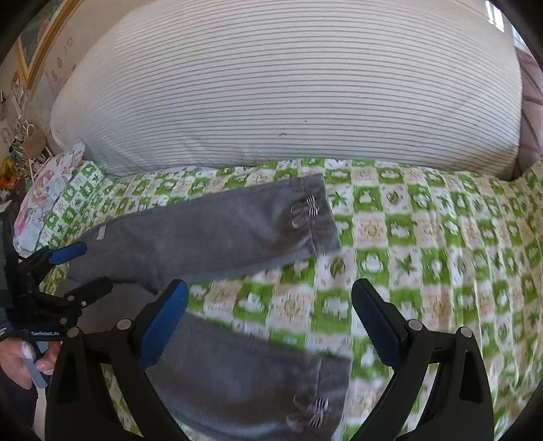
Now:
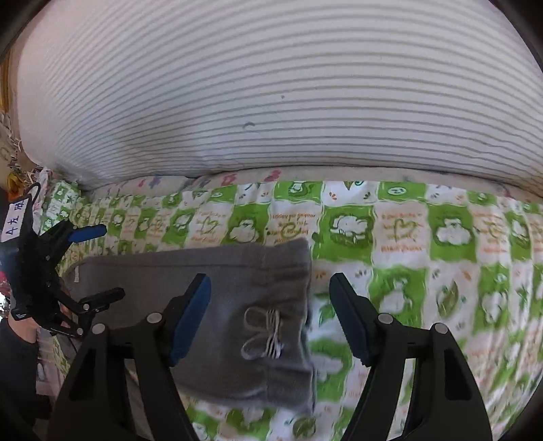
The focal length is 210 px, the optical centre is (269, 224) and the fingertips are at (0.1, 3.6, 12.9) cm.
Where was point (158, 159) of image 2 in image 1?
[204, 147]
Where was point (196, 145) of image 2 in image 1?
[238, 143]
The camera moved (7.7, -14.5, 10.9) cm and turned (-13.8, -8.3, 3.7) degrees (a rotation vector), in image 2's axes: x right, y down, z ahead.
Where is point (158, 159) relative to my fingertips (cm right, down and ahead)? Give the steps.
In image 1: (204, 147)
Lens distortion: too large to triangulate
Depth ≈ 27.1 cm
Right of the camera ≈ -16.6 cm
Down from the camera ≈ -9.7 cm
From the fingertips = (right, down, depth) - fingertips = (-16.6, -9.7, 27.1) - (0.1, 3.6, 12.9) = (-16.7, -13.3, 14.2) cm
Would closing now pinch that exact spot? no
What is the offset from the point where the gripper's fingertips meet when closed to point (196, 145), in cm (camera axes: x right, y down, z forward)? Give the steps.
In image 1: (238, 143)
Lens distortion: small
Without the rotation = (238, 143) rotated by (13.8, 8.3, -3.7) degrees = (259, 81)
Shift in y = 81 - 145 = -64 px
Pixels from centre = 81 - 224 = -143 px
Depth = (focal length × move down - pixels from centre × move ahead) / shift = (210 × (-14.5) - (-143) × 10.9) / (-64) = (-3045 - (-1558.7)) / (-64) = -1486.3 / (-64) = 23.2 cm
Right of the camera ≈ -8.9 cm
Down from the camera ≈ -9.6 cm
From the fingertips = (right, down, depth) - fingertips = (-8.9, -9.6, 23.2) - (0.1, 3.6, 12.9) = (-9.0, -13.2, 10.3) cm
Would closing now pinch that exact spot? no
